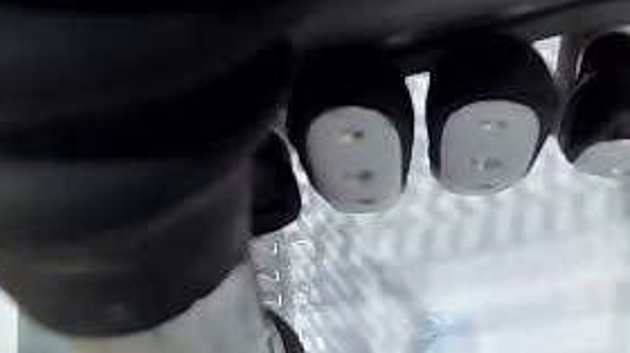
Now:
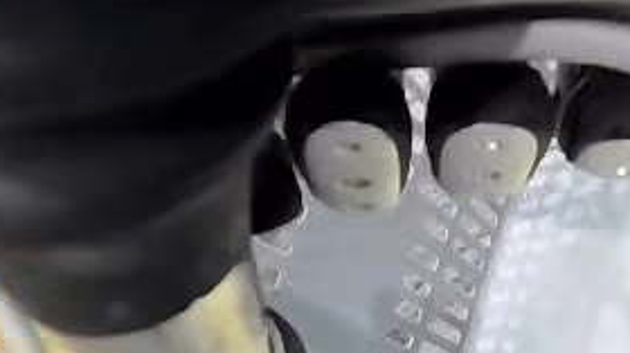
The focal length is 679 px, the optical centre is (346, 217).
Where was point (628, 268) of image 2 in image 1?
[568, 329]
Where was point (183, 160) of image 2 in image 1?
on the gripper
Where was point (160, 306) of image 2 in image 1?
on the gripper
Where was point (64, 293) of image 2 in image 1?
on the gripper
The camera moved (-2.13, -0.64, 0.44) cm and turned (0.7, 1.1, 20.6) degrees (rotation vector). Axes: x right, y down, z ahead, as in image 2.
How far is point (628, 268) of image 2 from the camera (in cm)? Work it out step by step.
Same point in image 1: (568, 329)
Lens distortion: small
With the camera's turn undone = (568, 329) rotated by (-0.7, -1.1, -20.6) degrees = (581, 254)
Parallax in x = 581 − 628 = -47 px
Pixels from centre = 581 − 346 = 235 px
Depth = (focal length × move right − pixels from centre × move ahead) ÷ parallax = (679 × (-2.13) − 235 × 0.44) ÷ (-47) = (-1446.27 − 103.4) ÷ (-47) = -1549.67 ÷ (-47) = 33.0 cm
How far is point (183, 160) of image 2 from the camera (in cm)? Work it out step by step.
Same point in image 1: it moves with the camera, so can't triangulate
Estimated depth ≈ 6.1 cm
